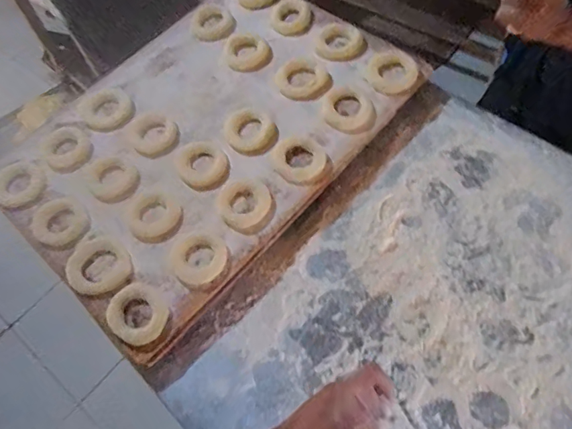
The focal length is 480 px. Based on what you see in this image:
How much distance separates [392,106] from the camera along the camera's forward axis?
2.382 feet

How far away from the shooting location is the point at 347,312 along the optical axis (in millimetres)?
615

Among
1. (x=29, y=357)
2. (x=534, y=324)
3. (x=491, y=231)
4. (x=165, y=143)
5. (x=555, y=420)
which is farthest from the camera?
(x=29, y=357)

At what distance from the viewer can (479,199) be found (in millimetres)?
674

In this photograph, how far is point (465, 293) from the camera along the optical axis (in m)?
0.609

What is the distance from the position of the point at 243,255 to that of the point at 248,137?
0.186 m

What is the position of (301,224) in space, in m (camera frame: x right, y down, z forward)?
(0.022, 0.014, 0.687)

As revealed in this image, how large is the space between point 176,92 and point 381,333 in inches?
19.00

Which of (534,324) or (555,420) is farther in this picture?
(534,324)

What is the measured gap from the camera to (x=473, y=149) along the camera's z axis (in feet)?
2.335

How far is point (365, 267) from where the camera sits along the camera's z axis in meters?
0.635

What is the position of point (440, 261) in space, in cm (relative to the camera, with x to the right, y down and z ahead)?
(20.4, 6.1, 63.2)

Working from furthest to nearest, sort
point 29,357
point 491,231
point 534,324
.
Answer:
1. point 29,357
2. point 491,231
3. point 534,324

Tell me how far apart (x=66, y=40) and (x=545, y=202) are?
2.037 meters

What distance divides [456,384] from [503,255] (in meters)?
0.185

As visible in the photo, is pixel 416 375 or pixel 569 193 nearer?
pixel 416 375

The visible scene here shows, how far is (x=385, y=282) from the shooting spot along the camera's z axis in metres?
0.623

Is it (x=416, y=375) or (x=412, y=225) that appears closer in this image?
(x=416, y=375)

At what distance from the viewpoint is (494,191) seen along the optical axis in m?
0.676

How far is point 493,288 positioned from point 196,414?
1.314ft

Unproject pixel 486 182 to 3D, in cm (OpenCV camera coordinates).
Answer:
(28.5, -4.5, 68.4)

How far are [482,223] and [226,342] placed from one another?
0.380 m

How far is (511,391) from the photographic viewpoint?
0.549 meters
